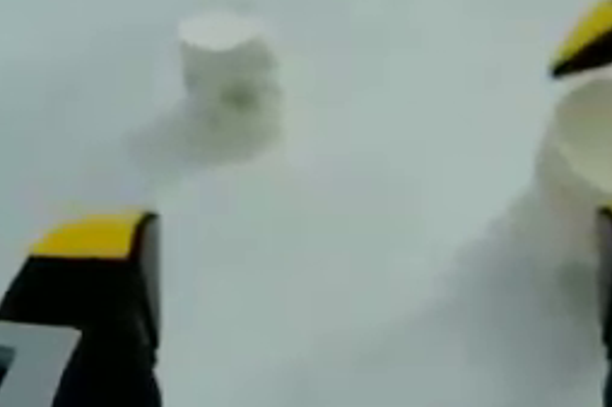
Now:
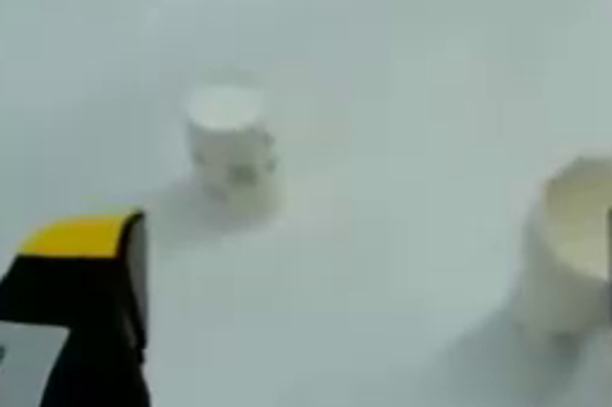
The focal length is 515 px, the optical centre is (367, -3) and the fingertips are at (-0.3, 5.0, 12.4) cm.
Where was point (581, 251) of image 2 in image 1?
[597, 172]
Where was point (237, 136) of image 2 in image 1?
[236, 58]
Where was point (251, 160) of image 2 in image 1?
[251, 84]
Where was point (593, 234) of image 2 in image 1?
[604, 155]
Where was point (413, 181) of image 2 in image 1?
[416, 111]
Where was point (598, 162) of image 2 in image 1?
[611, 82]
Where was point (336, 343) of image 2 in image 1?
[339, 275]
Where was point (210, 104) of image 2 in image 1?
[208, 28]
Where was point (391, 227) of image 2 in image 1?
[395, 156]
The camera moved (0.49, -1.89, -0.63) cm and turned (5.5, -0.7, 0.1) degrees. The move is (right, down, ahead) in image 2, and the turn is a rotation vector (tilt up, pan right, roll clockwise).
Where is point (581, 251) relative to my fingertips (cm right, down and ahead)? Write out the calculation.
Same point in image 1: (597, 172)
Lens distortion: too large to triangulate
Estimated depth ≈ 18.4 cm
Right of the camera ≈ 9.1 cm
Down from the camera ≈ 10.7 cm
Offset = (right, down, depth) - fingertips = (9.1, 10.7, 18.4) - (-0.3, 5.0, 12.4) = (9.4, 5.7, 6.0) cm
Between the fingers? no
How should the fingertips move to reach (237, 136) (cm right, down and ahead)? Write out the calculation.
Same point in image 1: (236, 58)
Lens distortion: too large to triangulate
Estimated depth ≈ 28.0 cm
Right of the camera ≈ -7.4 cm
Down from the camera ≈ 7.9 cm
Offset = (right, down, depth) - fingertips = (-7.4, 7.9, 28.0) - (-0.3, 5.0, 12.4) = (-7.1, 2.9, 15.6) cm
Between the fingers? no
